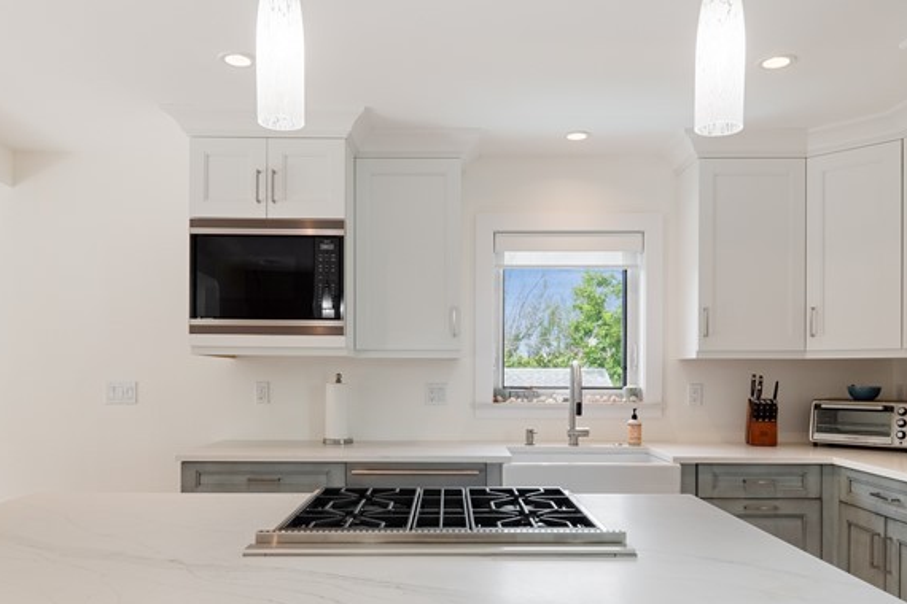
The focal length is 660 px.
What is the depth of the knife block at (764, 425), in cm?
338.0
